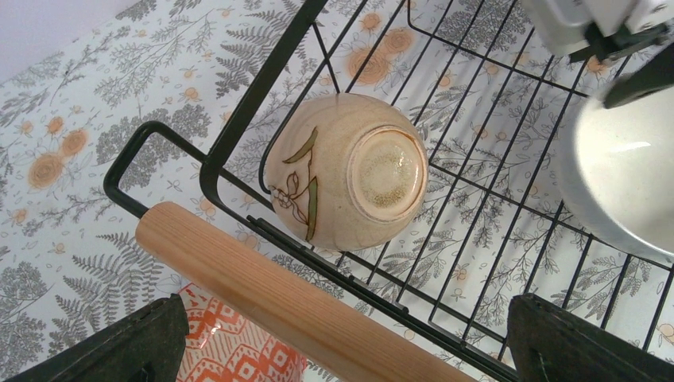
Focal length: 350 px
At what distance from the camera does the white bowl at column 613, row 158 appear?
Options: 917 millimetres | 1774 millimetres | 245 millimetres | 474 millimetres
245 millimetres
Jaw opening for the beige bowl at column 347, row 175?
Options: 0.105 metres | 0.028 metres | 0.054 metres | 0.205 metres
0.105 metres
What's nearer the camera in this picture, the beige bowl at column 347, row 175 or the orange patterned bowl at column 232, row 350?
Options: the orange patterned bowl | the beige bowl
the beige bowl
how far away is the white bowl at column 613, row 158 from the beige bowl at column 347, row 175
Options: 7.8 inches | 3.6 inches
7.8 inches
